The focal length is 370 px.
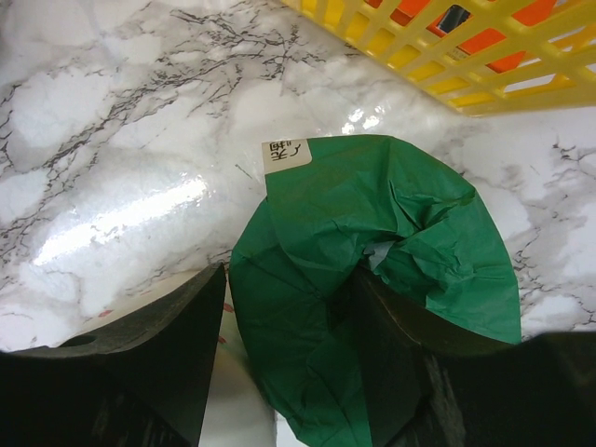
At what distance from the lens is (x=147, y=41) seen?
227 mm

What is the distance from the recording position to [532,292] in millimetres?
252

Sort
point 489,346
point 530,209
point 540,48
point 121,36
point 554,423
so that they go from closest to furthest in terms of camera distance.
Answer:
point 554,423, point 489,346, point 540,48, point 121,36, point 530,209

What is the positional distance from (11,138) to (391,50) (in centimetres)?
23.8

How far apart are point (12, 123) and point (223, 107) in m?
0.133

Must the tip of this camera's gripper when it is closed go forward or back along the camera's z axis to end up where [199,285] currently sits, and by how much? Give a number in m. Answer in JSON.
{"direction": "back", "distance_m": 0.032}

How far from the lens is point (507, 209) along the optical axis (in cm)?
24.6

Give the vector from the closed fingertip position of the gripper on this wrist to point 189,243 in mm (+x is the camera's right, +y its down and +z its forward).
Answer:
(-67, -8, 91)

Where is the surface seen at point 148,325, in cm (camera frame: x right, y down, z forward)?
(-3.6, 2.3, 8.5)

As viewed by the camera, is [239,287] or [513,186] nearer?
[239,287]

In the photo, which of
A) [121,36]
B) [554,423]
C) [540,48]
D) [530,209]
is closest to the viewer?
[554,423]

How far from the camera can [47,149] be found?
231 mm

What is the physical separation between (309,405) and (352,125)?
0.554 ft

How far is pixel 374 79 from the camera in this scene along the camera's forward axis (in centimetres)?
23.4

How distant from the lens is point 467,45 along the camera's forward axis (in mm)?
161

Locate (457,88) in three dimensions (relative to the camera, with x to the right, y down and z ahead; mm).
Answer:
(83, -72, 191)

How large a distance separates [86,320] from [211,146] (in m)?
0.144

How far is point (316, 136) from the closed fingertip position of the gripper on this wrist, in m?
0.118

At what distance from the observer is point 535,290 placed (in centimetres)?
25.2

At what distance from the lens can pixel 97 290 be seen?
24.1 centimetres

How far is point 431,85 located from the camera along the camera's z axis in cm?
20.9

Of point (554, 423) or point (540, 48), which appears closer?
point (554, 423)

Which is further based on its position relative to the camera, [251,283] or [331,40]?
[331,40]

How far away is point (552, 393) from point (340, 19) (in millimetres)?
203

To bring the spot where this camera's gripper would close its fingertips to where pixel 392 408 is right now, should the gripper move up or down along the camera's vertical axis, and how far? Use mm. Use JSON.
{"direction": "down", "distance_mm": 23}

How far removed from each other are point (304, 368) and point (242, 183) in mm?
135

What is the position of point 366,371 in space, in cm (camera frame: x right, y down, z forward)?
(2.1, 4.7, 11.8)
